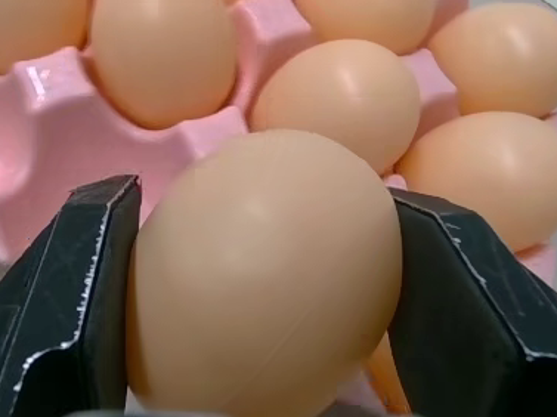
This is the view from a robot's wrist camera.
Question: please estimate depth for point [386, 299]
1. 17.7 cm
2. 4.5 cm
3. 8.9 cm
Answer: 3

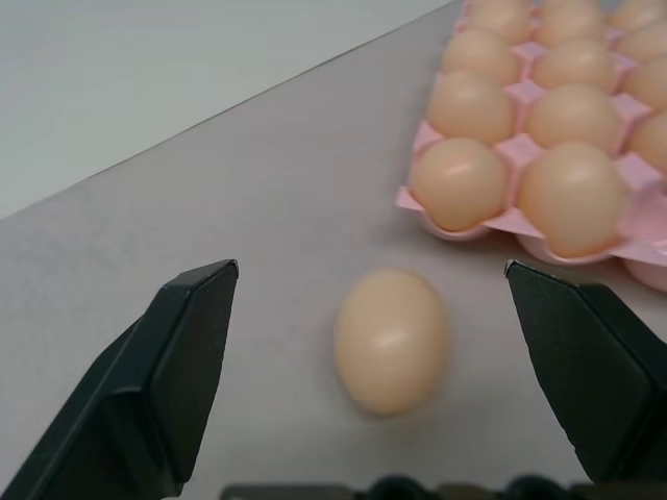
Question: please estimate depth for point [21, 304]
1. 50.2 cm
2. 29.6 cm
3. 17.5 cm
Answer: 3

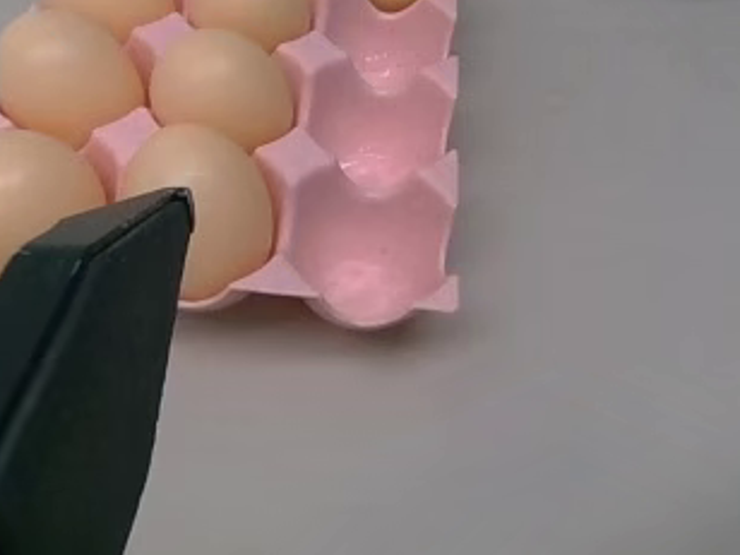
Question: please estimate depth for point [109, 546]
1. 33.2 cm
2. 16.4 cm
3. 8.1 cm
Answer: 3

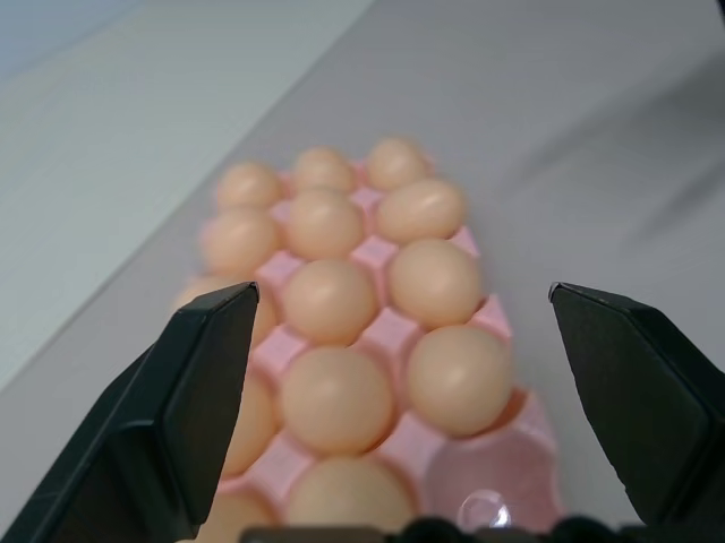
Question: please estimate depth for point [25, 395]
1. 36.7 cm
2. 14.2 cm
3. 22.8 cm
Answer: 3

